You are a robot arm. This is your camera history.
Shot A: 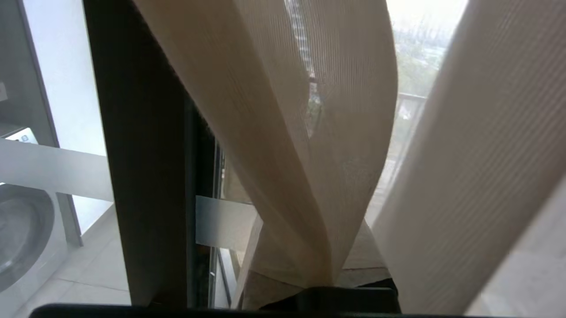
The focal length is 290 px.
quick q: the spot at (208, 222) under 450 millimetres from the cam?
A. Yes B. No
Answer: A. Yes
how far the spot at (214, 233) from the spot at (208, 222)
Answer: 18 millimetres
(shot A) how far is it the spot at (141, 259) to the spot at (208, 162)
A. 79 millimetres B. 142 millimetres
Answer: B. 142 millimetres
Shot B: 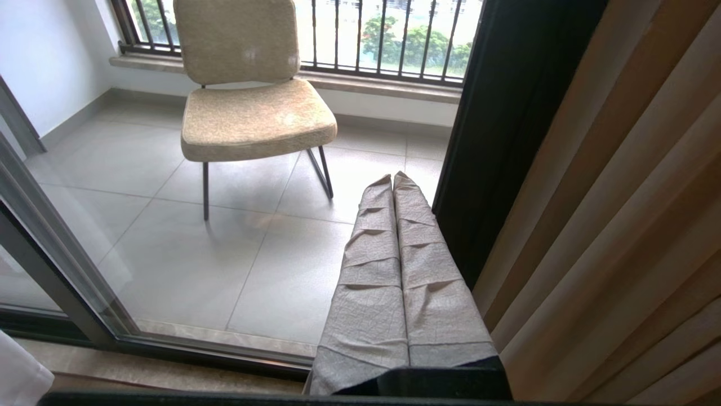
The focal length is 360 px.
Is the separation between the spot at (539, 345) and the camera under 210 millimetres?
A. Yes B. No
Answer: B. No
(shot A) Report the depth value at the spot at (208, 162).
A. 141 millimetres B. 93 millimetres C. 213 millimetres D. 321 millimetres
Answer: D. 321 millimetres
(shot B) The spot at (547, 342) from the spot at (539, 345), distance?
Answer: 13 millimetres
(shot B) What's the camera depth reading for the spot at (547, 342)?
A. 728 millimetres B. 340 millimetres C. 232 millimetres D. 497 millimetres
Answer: D. 497 millimetres
